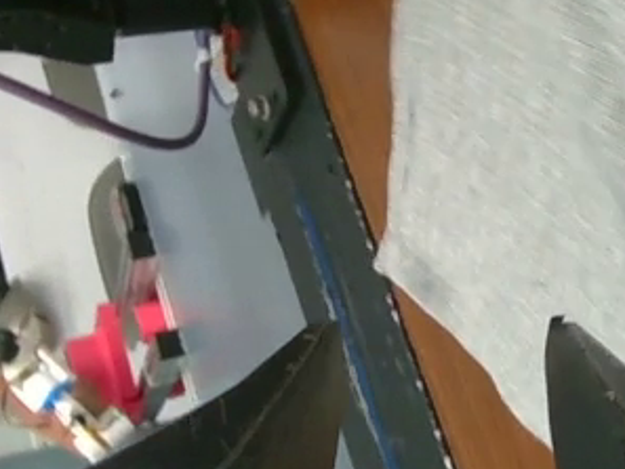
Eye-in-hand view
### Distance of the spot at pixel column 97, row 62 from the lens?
439 mm.

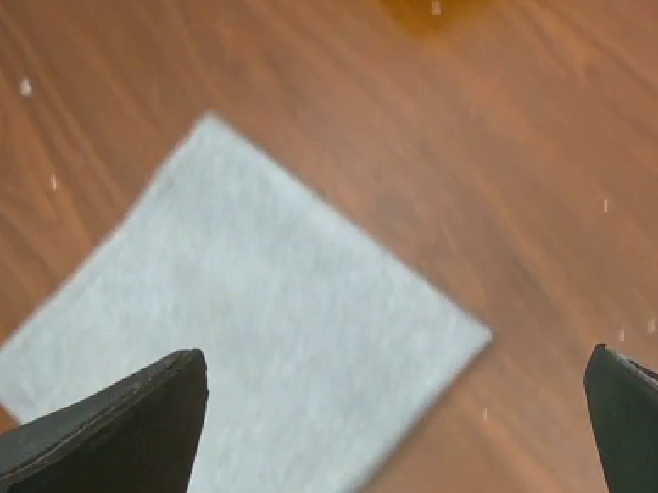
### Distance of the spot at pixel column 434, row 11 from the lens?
494 mm.

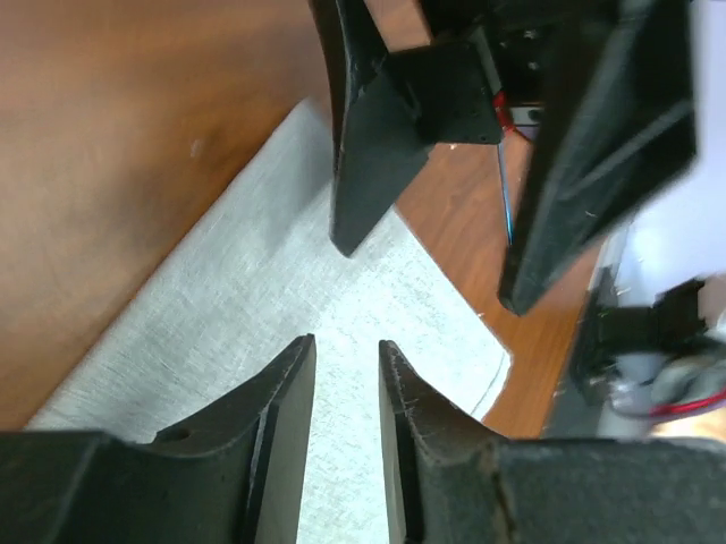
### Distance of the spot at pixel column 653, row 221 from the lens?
746 mm.

